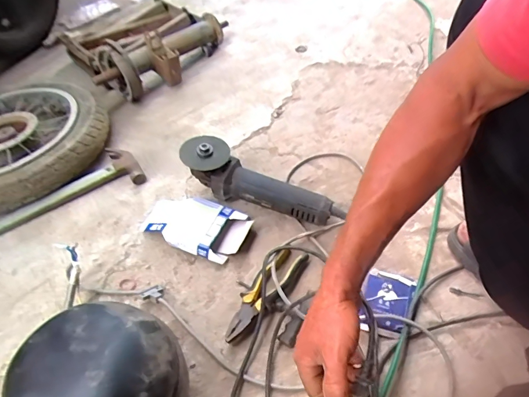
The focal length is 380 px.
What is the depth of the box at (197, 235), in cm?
70.5
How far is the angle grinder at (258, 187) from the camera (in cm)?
70.2
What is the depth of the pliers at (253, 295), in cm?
62.3
